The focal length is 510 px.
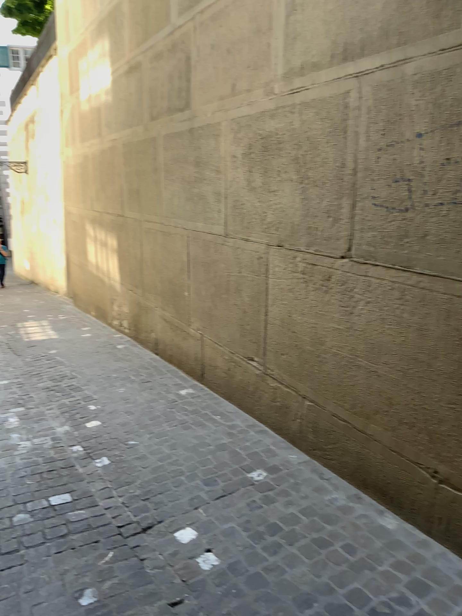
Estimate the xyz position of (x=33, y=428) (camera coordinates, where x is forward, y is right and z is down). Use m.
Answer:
(3.84, -1.49, 0.92)

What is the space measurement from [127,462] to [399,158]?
238 centimetres

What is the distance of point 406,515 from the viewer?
248 cm

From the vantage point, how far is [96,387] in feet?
15.3

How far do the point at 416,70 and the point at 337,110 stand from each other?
20.4 inches

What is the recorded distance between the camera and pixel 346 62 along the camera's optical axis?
8.30 feet

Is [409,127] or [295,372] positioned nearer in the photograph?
[409,127]

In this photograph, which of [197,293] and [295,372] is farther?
[197,293]

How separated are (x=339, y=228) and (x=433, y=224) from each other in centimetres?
61

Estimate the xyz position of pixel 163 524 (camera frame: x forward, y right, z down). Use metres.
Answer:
(2.59, -0.35, 1.11)

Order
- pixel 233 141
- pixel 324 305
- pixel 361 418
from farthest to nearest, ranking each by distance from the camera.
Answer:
pixel 233 141, pixel 324 305, pixel 361 418

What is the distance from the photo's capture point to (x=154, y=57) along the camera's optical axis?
4863 millimetres

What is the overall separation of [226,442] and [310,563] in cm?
126

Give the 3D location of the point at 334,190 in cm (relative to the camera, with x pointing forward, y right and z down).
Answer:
(271, 54, -61)

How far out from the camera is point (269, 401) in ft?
11.7

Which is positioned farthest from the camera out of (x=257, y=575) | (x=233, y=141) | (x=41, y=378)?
(x=41, y=378)

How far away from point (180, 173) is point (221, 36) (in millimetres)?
1190

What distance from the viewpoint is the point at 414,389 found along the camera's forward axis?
2.36m

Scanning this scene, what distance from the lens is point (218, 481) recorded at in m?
2.96

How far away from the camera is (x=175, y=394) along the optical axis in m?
4.37

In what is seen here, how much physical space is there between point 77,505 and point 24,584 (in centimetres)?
60

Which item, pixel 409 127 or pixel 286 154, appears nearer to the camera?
pixel 409 127

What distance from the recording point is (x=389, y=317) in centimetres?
244
